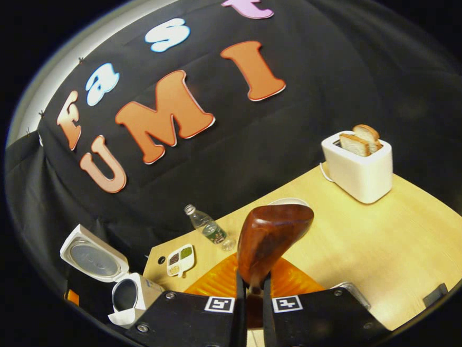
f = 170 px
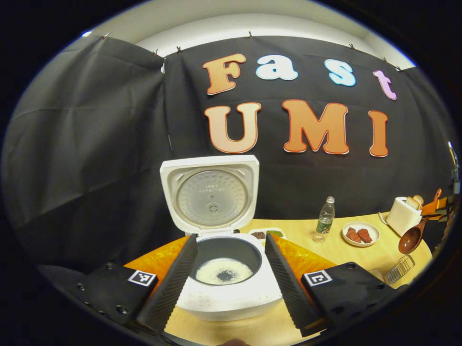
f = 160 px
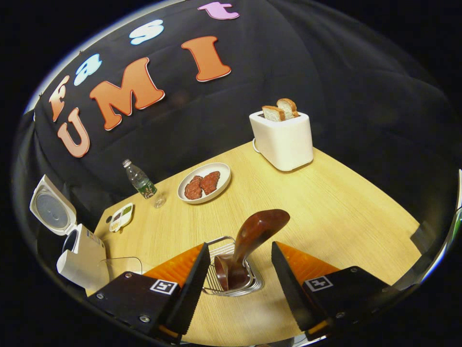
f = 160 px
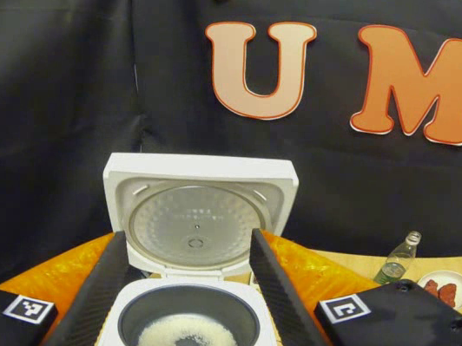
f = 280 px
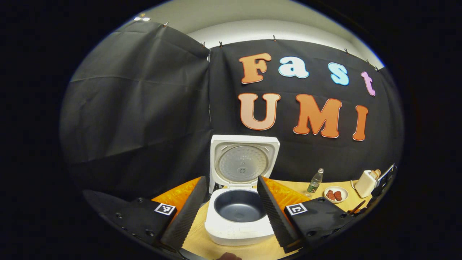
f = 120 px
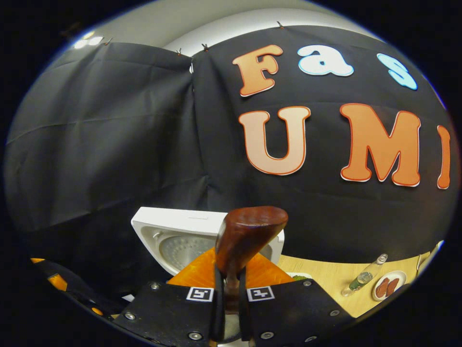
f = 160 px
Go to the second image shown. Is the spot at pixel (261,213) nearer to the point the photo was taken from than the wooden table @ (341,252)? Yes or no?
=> No
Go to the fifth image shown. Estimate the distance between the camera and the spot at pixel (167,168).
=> Around 66.7 cm.
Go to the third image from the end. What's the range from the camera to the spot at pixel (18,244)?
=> Roughly 59.9 cm from the viewpoint.
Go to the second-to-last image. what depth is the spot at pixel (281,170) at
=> 81.1 cm.
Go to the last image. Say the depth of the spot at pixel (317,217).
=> Approximately 32.6 cm.
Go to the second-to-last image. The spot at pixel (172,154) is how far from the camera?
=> I'd say 71.8 cm.
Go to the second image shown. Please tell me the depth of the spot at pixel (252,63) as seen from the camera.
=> 69.6 cm.
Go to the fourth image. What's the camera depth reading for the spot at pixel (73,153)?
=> Its depth is about 74.9 cm.
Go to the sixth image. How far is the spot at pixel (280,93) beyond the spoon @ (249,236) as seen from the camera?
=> By about 26.2 cm.
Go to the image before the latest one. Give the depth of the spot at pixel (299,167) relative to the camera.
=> Maybe 73.0 cm.
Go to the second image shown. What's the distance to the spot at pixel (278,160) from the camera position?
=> Depth: 79.1 cm.
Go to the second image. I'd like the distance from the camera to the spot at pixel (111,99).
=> Its depth is about 51.4 cm.
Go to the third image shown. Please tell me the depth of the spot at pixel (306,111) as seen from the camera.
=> 69.8 cm from the camera.
